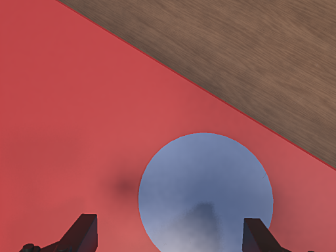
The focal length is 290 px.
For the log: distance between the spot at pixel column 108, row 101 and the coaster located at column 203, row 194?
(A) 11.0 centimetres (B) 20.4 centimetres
A
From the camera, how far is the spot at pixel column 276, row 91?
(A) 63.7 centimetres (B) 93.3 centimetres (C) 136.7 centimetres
B
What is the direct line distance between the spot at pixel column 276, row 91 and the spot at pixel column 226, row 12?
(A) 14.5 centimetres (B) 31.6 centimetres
B
